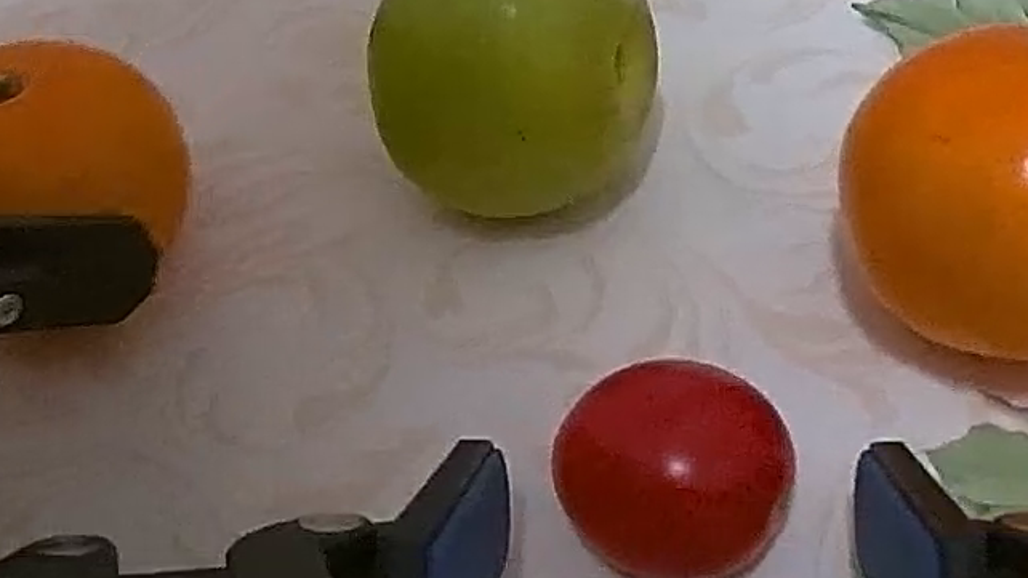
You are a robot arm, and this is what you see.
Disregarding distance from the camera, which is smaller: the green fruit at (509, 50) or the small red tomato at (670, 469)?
The small red tomato.
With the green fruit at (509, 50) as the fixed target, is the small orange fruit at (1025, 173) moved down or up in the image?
Up.
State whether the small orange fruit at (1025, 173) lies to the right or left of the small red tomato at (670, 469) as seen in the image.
Right.
